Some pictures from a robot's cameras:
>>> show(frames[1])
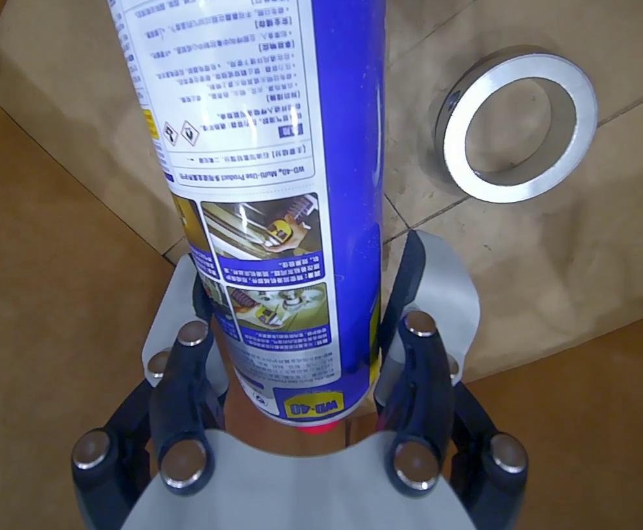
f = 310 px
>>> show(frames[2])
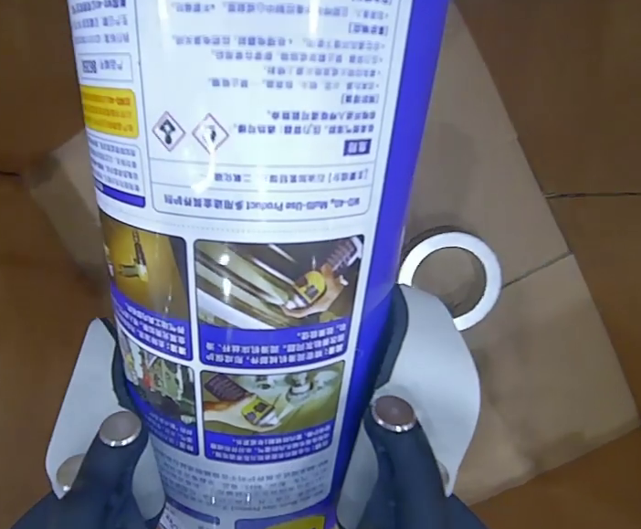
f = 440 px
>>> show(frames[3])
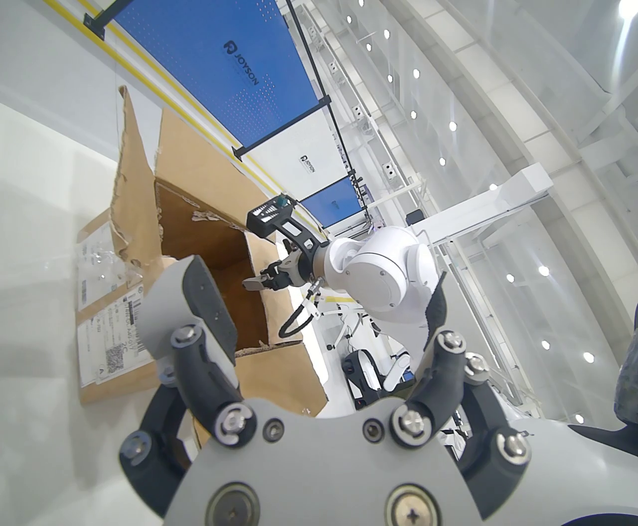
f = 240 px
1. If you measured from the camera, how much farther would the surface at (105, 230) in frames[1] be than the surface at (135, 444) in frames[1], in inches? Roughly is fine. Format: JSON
{"value_in": 3}
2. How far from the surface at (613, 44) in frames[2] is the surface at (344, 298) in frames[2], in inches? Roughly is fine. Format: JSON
{"value_in": 5}
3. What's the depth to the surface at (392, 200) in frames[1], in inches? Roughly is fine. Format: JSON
{"value_in": 5}
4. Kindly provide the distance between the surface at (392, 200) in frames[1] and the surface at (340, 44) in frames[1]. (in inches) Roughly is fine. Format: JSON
{"value_in": 3}
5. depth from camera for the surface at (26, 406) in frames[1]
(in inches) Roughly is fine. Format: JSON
{"value_in": 4}
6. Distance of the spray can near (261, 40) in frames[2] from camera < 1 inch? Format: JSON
{"value": false}
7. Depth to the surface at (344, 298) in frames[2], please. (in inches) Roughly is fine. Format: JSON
{"value_in": 3}
